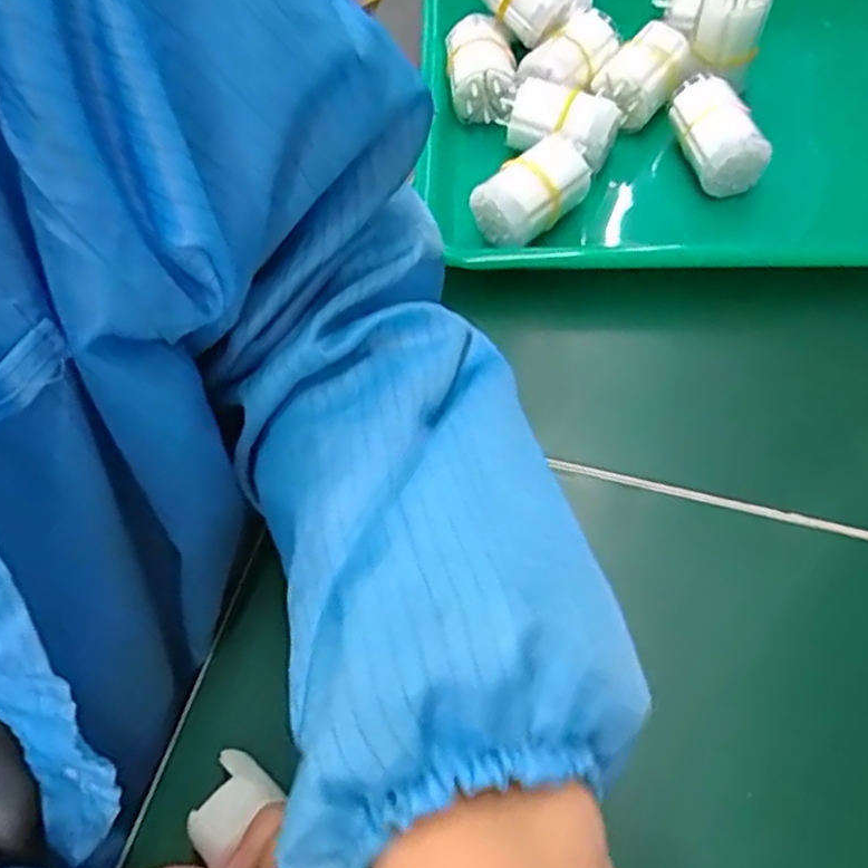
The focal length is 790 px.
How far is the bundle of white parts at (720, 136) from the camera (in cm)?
43.7
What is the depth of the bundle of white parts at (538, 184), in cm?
41.4
